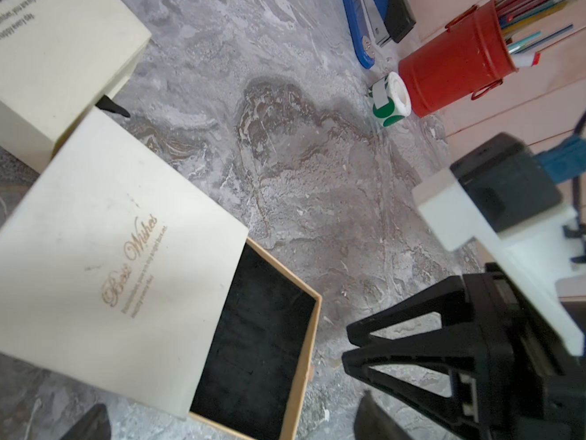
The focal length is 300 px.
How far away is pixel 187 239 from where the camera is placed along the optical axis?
13.1 centimetres

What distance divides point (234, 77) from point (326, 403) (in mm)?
241

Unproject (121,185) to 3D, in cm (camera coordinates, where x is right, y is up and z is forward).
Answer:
(-7.1, 1.4, 11.3)

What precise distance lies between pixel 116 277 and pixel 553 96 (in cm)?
71.0

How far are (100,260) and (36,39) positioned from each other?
0.084m

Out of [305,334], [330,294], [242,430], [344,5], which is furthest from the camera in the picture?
[344,5]

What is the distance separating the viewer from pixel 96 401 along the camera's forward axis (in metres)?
0.114

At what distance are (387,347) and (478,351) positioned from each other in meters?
0.048

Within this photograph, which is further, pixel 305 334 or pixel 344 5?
pixel 344 5

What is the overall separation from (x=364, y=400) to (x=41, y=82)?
0.507 ft

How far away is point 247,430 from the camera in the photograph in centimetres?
14.1

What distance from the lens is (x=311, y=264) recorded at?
0.248 m

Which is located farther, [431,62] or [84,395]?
[431,62]

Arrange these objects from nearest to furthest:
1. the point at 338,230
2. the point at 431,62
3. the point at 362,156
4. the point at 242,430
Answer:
the point at 242,430, the point at 338,230, the point at 362,156, the point at 431,62

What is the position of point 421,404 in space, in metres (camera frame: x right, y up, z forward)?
(0.071, -0.100, 0.184)

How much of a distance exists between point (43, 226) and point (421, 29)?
768mm

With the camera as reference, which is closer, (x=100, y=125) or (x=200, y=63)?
(x=100, y=125)

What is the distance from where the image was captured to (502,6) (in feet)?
1.406

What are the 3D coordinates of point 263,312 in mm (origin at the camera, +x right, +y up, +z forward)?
(-18, -50, 167)

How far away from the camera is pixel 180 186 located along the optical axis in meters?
0.135

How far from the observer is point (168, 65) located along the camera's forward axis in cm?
18.9

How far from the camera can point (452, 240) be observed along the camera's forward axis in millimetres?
154

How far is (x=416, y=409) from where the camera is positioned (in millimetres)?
186
